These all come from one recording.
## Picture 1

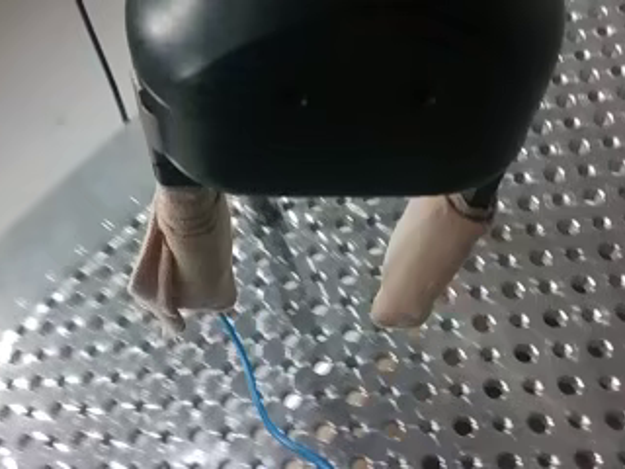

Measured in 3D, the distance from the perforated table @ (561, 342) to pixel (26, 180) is 124.9cm.
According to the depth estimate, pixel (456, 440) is 23.7cm from the camera.
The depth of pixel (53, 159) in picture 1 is 127.2cm.
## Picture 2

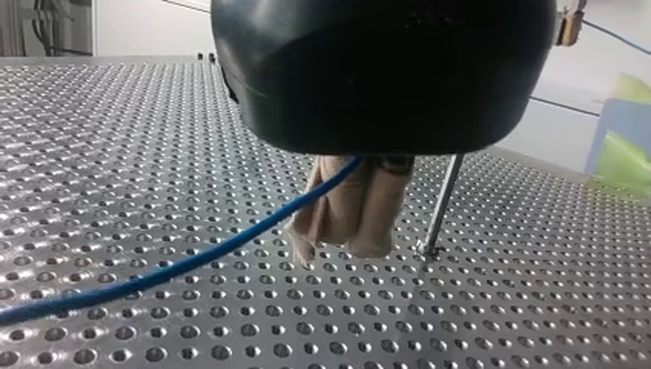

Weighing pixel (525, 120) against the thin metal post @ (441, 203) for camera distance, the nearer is the thin metal post @ (441, 203).
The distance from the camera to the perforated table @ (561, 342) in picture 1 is 24.9cm.
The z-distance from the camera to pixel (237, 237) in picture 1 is 30.1cm.
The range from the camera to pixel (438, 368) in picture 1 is 25.2cm.
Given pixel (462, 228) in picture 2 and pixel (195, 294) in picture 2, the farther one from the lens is pixel (462, 228) in picture 2.
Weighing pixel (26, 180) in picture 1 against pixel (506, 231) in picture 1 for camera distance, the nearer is pixel (506, 231) in picture 1.
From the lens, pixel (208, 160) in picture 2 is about 42.5cm away.
